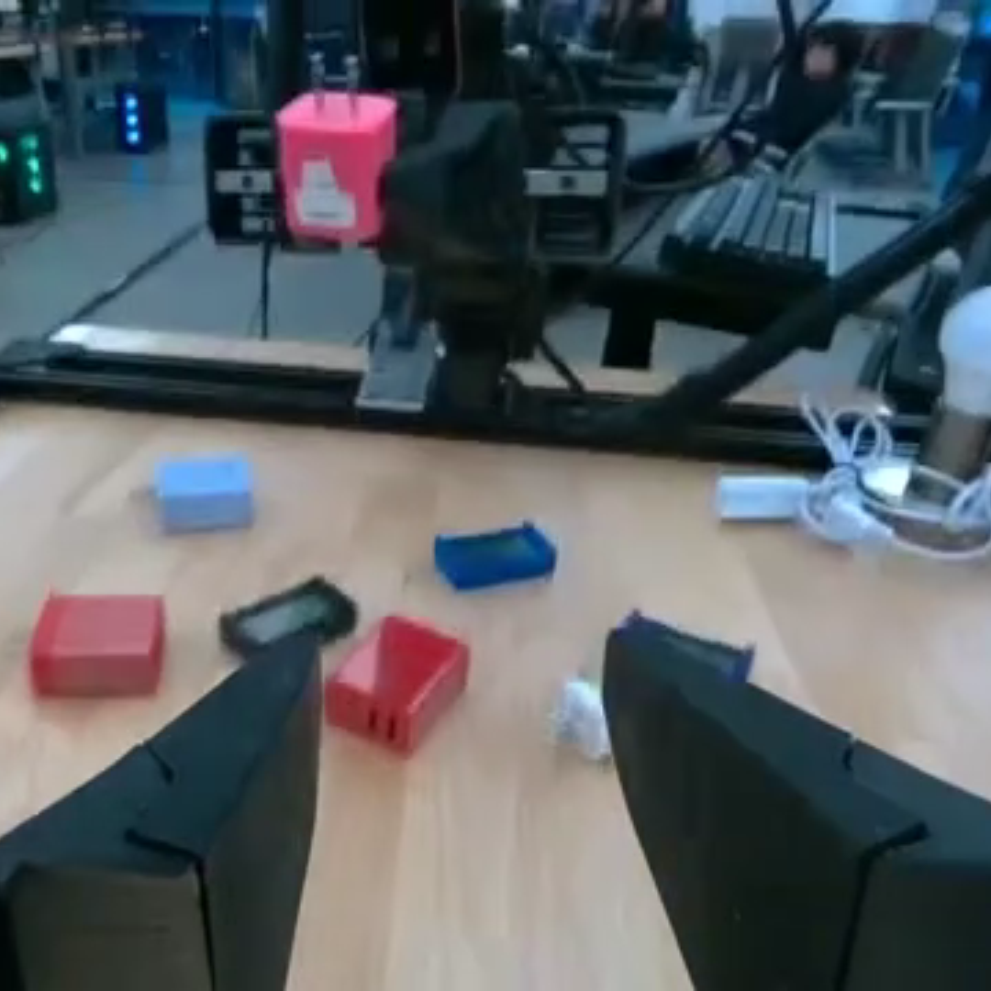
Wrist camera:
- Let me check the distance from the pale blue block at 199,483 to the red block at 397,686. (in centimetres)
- Around 21.4 centimetres, point to point.
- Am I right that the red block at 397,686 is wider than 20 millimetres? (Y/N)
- Y
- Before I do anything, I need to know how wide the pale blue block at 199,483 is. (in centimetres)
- About 5.5 centimetres, judging by the image.
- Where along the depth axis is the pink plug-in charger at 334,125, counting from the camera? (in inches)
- It's roughly 11.2 inches from the lens.
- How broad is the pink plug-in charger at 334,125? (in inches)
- Close to 1.3 inches.
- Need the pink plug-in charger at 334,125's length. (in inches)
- It's 1.9 inches long.
